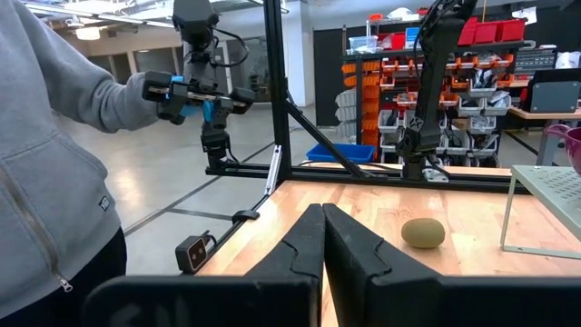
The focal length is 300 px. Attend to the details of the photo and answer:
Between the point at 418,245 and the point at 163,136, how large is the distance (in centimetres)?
548.1

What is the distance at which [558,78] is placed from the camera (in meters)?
1.804

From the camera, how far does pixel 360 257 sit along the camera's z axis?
0.214ft

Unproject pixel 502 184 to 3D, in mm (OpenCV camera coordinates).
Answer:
(516, 51, 711)

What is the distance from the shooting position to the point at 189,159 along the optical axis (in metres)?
4.124

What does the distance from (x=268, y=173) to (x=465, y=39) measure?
190.1 centimetres

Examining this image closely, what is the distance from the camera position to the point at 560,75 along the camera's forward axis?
5.895 ft

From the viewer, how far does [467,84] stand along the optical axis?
2.046m

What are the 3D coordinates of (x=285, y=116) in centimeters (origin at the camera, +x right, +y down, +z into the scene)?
(-2.0, -13.4, 82.5)

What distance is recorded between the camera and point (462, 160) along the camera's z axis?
7.237 ft

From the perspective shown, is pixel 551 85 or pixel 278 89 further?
pixel 551 85

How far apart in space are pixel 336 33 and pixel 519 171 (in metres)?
4.763

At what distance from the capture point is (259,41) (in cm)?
486.1

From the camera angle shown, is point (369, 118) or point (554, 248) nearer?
point (554, 248)

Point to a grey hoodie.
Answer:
[54, 182]

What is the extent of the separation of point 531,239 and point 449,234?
13.4 cm

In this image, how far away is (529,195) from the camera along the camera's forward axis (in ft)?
2.219

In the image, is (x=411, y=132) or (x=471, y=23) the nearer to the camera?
(x=411, y=132)
